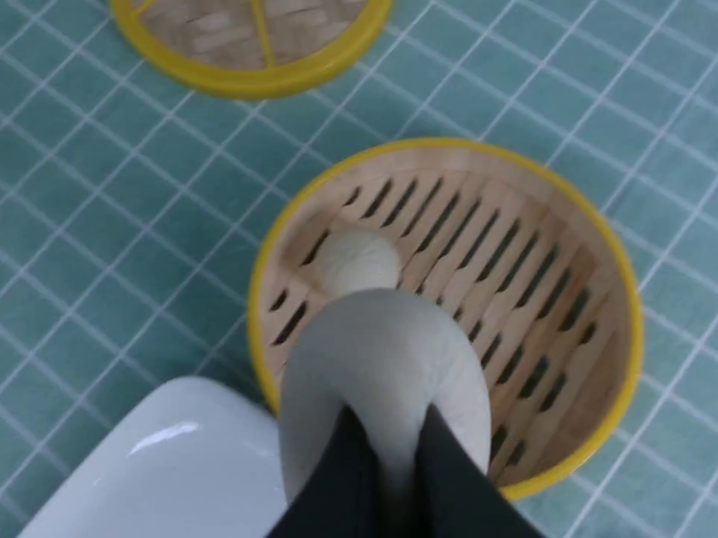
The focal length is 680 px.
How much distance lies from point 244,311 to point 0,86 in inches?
10.85

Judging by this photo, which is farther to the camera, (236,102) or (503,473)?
(236,102)

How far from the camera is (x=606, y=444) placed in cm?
41.3

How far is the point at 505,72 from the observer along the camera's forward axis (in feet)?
1.649

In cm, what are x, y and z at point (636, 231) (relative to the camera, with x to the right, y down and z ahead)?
(18.5, -2.5, 45.5)

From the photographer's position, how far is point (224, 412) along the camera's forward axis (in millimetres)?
425

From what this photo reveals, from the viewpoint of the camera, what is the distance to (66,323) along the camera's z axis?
0.471m

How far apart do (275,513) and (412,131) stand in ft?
0.910

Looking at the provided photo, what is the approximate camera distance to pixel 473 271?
0.430m

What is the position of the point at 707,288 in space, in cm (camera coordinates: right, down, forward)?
(22.4, 1.2, 43.8)

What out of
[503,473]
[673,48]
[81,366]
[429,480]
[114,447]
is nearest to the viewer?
[429,480]

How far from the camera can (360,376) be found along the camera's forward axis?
10.8 cm

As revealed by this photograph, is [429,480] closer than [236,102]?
Yes

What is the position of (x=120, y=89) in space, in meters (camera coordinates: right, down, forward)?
(-0.183, -0.138, 0.526)

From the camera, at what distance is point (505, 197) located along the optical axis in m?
0.442

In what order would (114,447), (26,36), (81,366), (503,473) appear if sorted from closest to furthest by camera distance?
(503,473)
(114,447)
(81,366)
(26,36)

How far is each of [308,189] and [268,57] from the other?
0.471 feet

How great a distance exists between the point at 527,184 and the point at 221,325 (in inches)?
8.72

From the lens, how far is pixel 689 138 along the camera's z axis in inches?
18.64

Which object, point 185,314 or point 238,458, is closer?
point 238,458

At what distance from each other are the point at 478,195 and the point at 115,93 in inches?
11.40

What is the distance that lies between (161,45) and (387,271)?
0.262m

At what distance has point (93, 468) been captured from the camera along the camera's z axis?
0.422 m
